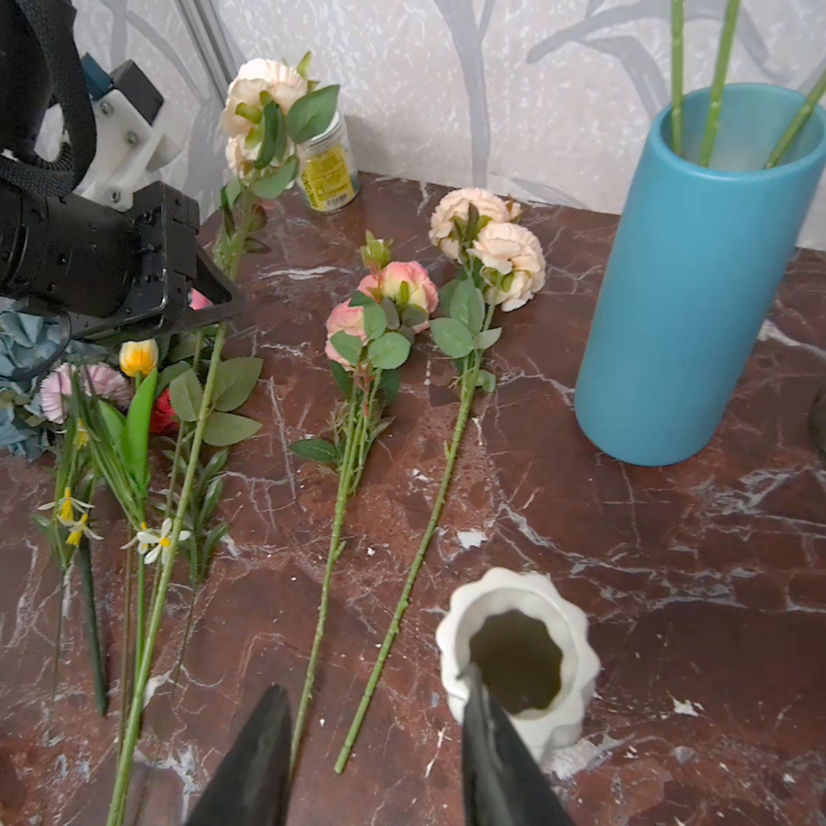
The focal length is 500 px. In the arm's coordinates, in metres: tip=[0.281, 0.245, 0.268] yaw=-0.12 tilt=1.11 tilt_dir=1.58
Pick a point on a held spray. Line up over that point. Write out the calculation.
Held spray: pixel (265, 109)
Spot straight below the gripper: (483, 781)
Offset right in the image ≈ -0.100 m
Offset up in the image ≈ 0.395 m
Image right, in the arm's axes = (cos(yaw), sin(yaw)) = (cos(-0.12), sin(-0.12)) = (0.993, -0.120)
Image up, in the arm's axes = (-sin(yaw), cos(yaw)) = (0.120, 0.993)
Move = offset right × image right + offset up × image up = -0.100 × (0.993, -0.120) + 0.395 × (0.120, 0.993) = (-0.052, 0.404) m
New position = tip + move = (0.281, 0.245) + (-0.052, 0.404) = (0.229, 0.649) m
Length of the move = √((-0.052)² + 0.404²) = 0.407 m
Lined up already (within 0.02 m)? 0.407 ≥ 0.02, so no
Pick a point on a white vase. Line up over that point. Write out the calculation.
White vase: pixel (562, 731)
Spot straight below the gripper: (483, 781)
Offset right in the image ≈ 0.040 m
Offset up in the image ≈ 0.006 m
Image right, in the arm's axes = (cos(yaw), sin(yaw)) = (cos(-0.12), sin(-0.12)) = (0.993, -0.120)
Image up, in the arm's axes = (-sin(yaw), cos(yaw)) = (0.120, 0.993)
Move = offset right × image right + offset up × image up = 0.040 × (0.993, -0.120) + 0.006 × (0.120, 0.993) = (0.040, 0.001) m
New position = tip + move = (0.281, 0.245) + (0.040, 0.001) = (0.321, 0.246) m
Length of the move = √(0.040² + 0.001²) = 0.040 m
Lined up already (within 0.02 m)? 0.040 ≥ 0.02, so no
